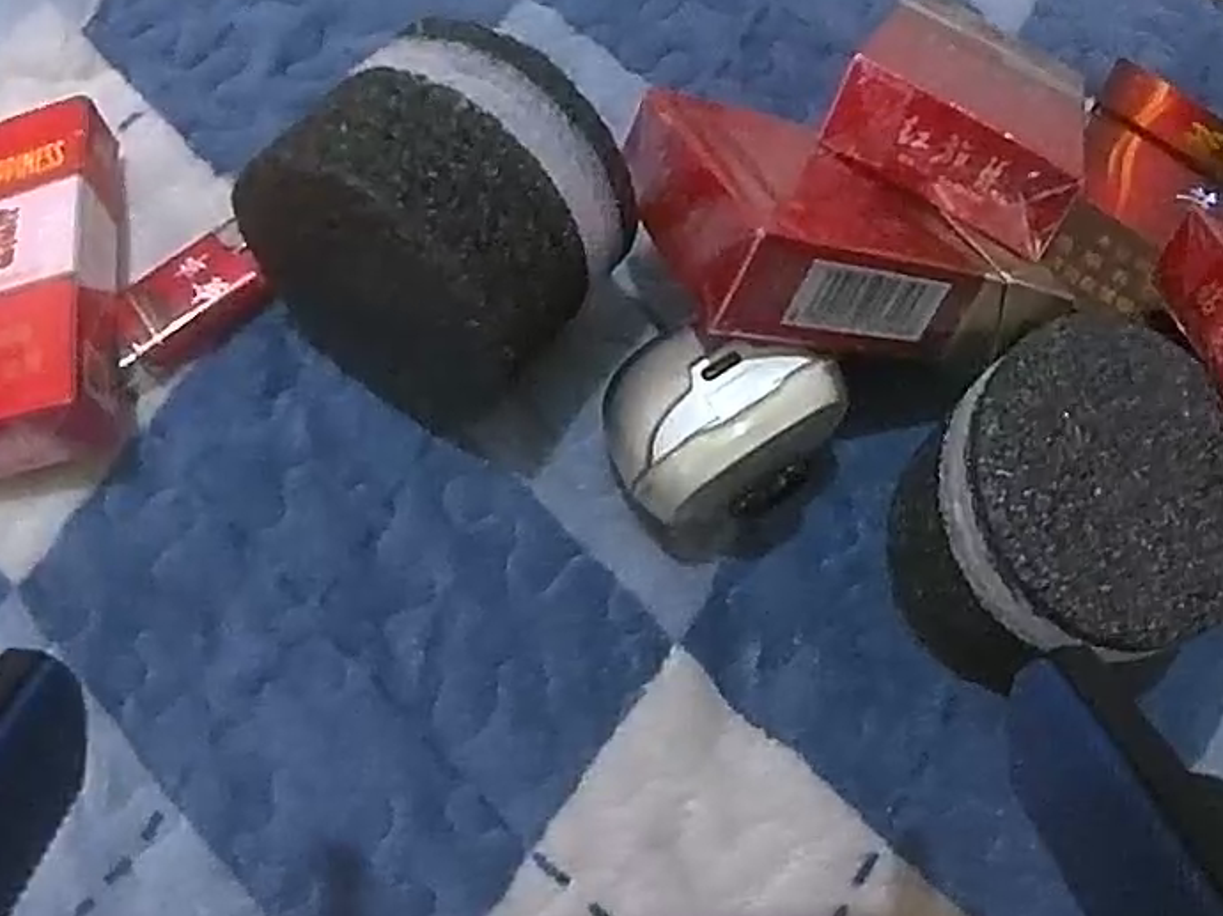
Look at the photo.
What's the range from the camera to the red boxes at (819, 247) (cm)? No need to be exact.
Around 18 cm.
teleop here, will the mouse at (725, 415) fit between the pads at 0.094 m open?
Yes
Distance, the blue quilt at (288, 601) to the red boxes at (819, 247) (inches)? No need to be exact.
It's about 5 in.
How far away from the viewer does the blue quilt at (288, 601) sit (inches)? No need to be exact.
Around 8 in.
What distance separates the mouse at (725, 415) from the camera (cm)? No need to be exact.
About 18 cm from the camera.
